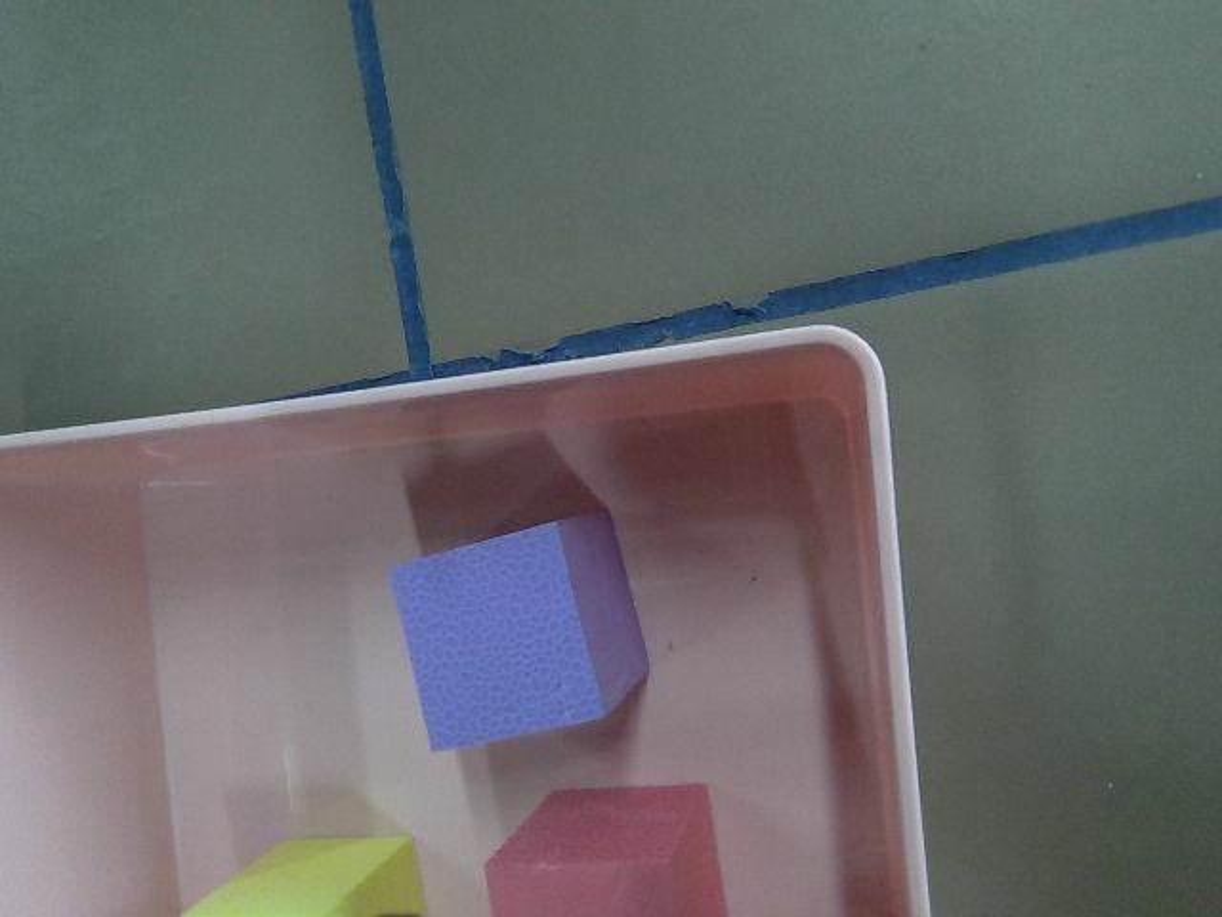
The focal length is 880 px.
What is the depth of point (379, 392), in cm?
24.2
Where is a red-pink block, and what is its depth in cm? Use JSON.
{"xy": [631, 851], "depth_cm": 27.4}
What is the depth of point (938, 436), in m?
0.297
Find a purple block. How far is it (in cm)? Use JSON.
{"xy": [520, 621], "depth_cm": 27.5}
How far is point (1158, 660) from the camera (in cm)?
28.1
